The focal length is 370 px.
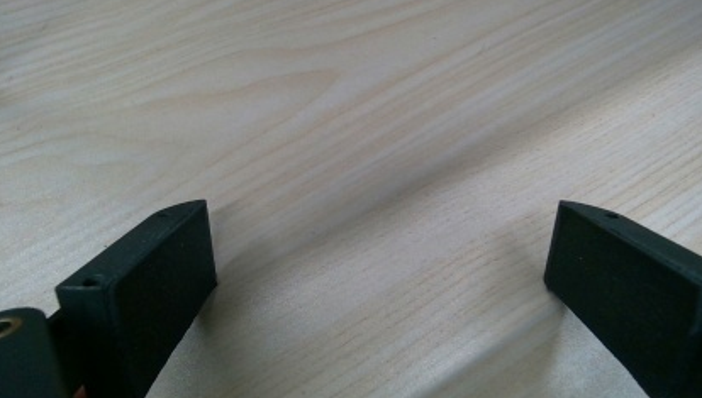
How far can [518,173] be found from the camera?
14.3 cm

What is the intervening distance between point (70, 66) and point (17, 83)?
21mm

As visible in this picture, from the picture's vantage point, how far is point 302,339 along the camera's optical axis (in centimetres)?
11.6

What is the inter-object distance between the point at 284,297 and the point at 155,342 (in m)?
0.053

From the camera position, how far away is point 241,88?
0.506 ft

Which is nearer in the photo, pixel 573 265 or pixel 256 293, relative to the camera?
pixel 573 265

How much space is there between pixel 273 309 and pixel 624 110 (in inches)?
6.39

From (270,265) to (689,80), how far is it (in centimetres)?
19.4

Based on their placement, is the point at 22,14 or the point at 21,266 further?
the point at 22,14

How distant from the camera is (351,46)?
165mm

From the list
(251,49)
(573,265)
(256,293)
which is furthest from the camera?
(251,49)

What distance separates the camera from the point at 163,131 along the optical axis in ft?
0.476

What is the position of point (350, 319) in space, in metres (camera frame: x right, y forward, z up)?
(0.000, 0.119, -0.039)

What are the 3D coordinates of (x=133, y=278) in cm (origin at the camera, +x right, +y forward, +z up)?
(-3.9, 6.5, -1.4)

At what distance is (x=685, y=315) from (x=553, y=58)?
0.442 feet

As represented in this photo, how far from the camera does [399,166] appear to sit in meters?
0.142

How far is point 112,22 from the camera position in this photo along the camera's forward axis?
169 mm

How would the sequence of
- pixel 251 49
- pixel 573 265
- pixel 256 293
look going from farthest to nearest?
pixel 251 49, pixel 256 293, pixel 573 265

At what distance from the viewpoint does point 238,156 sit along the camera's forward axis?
141 millimetres

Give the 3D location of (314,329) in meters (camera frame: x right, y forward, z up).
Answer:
(-0.012, 0.118, -0.042)

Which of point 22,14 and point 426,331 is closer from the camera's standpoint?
point 426,331

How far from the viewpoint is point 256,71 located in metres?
0.158
